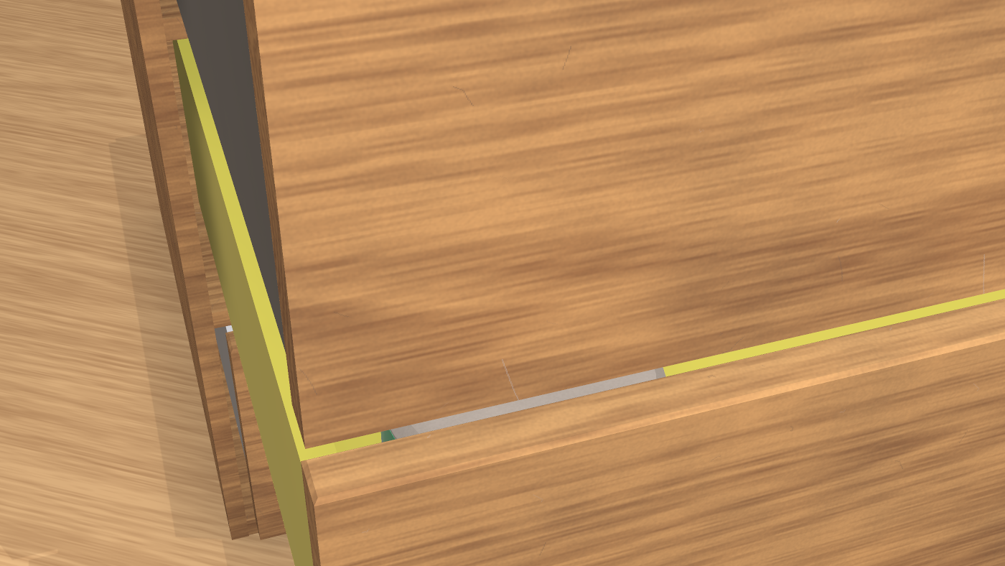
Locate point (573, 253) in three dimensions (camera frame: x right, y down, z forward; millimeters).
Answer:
(13, -5, 209)

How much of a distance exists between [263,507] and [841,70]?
33.5cm

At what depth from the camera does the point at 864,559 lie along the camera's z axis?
0.983 ft

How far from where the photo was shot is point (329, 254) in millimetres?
191

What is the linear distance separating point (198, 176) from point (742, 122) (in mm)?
284

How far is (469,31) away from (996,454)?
18.7 cm

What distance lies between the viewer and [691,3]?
7.31 inches

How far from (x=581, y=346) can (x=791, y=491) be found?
7.8 centimetres

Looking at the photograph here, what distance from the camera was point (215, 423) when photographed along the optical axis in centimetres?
45.5

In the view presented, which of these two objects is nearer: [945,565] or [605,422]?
[605,422]

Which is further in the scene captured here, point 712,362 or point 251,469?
point 251,469

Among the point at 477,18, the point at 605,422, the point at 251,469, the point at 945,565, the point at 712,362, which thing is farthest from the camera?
the point at 251,469

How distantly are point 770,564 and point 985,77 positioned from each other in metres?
0.128

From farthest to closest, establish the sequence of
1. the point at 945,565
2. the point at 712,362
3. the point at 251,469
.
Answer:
the point at 251,469 → the point at 712,362 → the point at 945,565

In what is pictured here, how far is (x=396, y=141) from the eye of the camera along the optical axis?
183mm

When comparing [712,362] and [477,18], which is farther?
[712,362]

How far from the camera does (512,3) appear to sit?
17.5 cm

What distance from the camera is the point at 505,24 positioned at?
17.7 cm

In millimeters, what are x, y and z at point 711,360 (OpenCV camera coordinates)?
(71, 27, 406)

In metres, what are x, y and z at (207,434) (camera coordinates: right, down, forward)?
(-0.135, 0.069, 0.544)

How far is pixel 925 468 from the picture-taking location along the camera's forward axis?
284 mm

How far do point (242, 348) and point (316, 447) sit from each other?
12.9cm

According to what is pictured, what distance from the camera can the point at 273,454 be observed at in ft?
1.093
